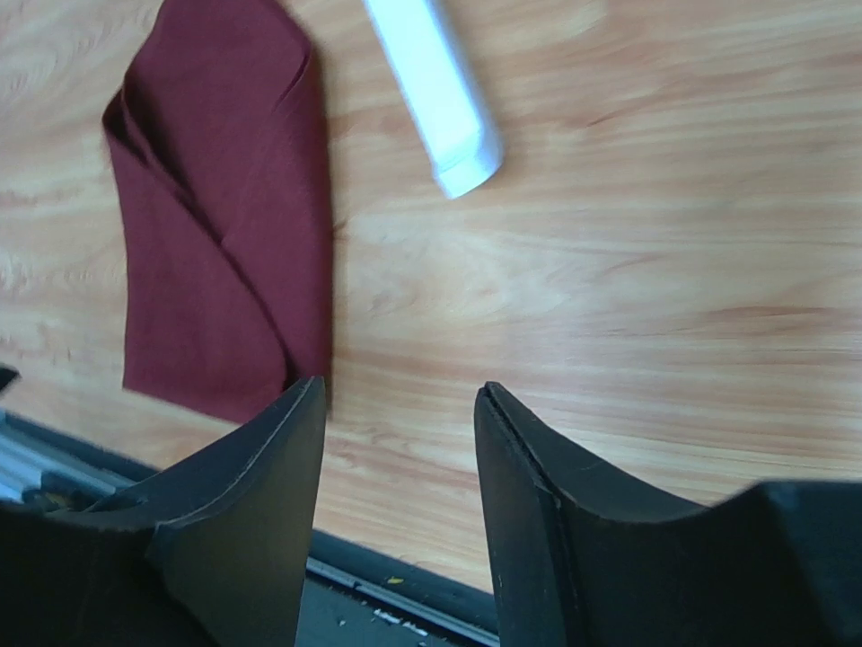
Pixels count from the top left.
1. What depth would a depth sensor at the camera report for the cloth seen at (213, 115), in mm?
414mm
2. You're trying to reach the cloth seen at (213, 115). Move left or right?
left
